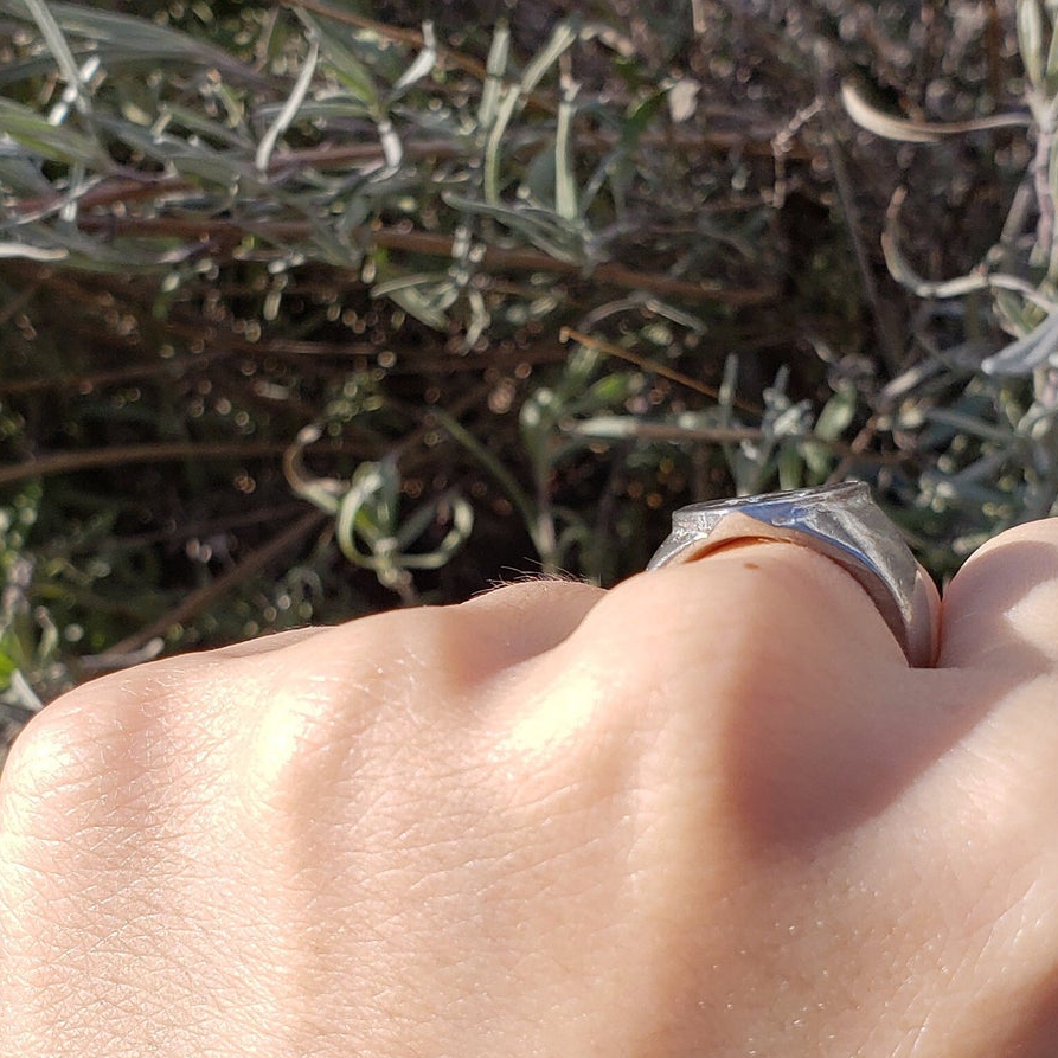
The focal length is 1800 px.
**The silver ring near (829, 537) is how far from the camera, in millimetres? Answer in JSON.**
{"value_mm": 126}

